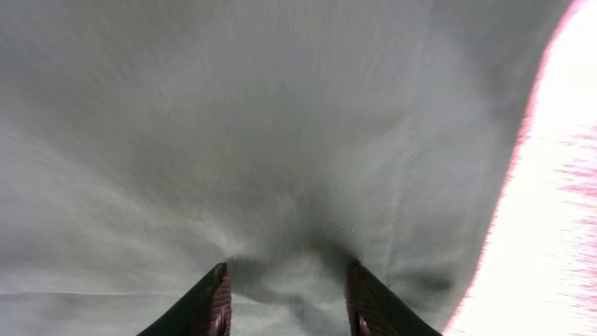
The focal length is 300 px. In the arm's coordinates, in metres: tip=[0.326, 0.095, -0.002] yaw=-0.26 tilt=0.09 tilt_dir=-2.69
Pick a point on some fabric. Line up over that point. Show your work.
Fabric: at (272, 135)
Where the gripper would land: (297, 258)
Offset right in the image ≈ -0.006 m
Offset up in the image ≈ 0.044 m
Image right, in the arm's axes = (cos(yaw), sin(yaw)) = (cos(-0.26), sin(-0.26)) = (0.966, -0.257)
Image up, in the arm's axes = (-sin(yaw), cos(yaw)) = (0.257, 0.966)
Move = offset right · image right + offset up · image up = -0.006 · (0.966, -0.257) + 0.044 · (0.257, 0.966) = (0.006, 0.044) m
Target = tip + move = (0.326, 0.095) + (0.006, 0.044) = (0.332, 0.139) m
Length of the move = √(0.006² + 0.044²) = 0.044 m
Lined up before the move (within 0.02 m)? 0.044 ≥ 0.02, so no
